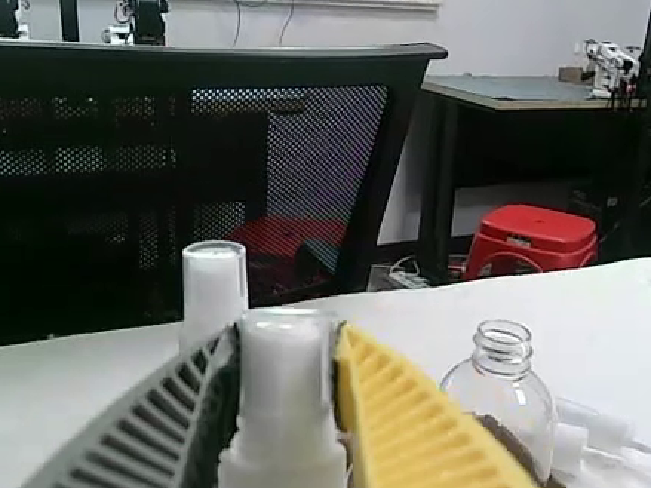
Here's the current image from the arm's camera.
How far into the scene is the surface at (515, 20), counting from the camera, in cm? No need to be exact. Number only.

222

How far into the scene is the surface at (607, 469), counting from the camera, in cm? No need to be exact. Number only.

32

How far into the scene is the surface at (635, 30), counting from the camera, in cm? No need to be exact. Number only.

235

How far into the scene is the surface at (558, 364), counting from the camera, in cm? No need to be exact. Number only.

41

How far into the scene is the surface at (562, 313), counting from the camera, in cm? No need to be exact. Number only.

47

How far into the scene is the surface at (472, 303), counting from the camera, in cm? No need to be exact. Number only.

47

